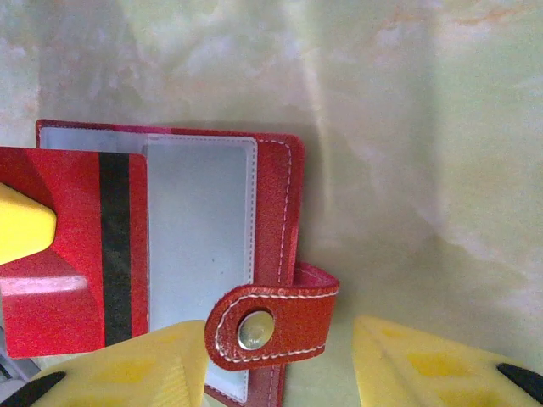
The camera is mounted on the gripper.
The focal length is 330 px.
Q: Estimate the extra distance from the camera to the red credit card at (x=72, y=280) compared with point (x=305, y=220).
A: Depth-wise, the red credit card at (x=72, y=280) exceeds point (x=305, y=220) by 20 mm.
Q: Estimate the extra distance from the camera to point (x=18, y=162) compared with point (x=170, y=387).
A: Depth-wise, point (x=18, y=162) exceeds point (x=170, y=387) by 56 mm.
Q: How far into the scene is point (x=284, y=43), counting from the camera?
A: From where the picture was taken, point (x=284, y=43) is about 109 mm away.
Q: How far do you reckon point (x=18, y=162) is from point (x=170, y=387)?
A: Point (x=18, y=162) and point (x=170, y=387) are 106 mm apart.
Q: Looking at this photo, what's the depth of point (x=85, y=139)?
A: Relative to the camera, point (x=85, y=139) sits at a depth of 149 mm.
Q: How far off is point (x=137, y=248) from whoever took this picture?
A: In this image, the depth of point (x=137, y=248) is roughly 134 mm.
